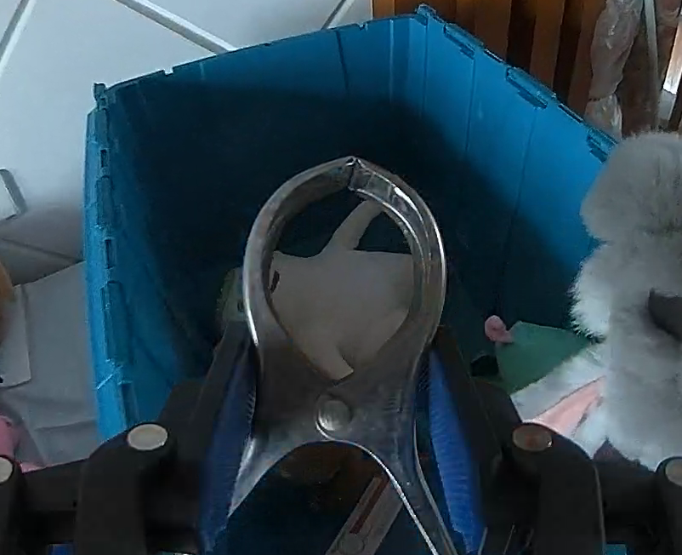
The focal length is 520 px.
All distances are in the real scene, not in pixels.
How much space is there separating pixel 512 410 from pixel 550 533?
0.029m

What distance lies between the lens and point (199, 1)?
61.8 cm

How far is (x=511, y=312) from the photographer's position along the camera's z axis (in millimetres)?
567

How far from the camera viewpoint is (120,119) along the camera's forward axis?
1.587 feet

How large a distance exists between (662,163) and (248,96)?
1.656ft

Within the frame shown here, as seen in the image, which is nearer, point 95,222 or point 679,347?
point 679,347

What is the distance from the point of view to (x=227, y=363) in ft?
0.340

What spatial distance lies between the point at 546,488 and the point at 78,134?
29.24 inches

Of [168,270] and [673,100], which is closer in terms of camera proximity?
[168,270]

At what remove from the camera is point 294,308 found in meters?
0.538

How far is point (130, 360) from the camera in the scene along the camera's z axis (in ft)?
0.892

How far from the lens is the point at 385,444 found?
115 millimetres

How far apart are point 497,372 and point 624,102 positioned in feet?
3.082

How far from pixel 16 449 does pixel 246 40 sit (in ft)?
2.079

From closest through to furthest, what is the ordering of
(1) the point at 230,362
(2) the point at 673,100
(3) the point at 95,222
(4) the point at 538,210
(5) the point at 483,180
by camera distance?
1. (1) the point at 230,362
2. (3) the point at 95,222
3. (4) the point at 538,210
4. (5) the point at 483,180
5. (2) the point at 673,100

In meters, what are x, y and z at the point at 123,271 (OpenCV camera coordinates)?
(-0.142, -0.001, 0.323)

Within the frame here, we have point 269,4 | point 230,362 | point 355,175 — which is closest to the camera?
point 230,362

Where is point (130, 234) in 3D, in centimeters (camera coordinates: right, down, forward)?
(-15.9, -2.9, 37.3)

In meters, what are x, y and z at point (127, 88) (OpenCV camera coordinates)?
(-0.232, -0.198, 0.505)

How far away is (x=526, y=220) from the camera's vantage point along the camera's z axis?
49.3 centimetres

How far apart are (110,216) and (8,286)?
1.334 feet

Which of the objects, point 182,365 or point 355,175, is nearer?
point 355,175

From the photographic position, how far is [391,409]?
0.115 m
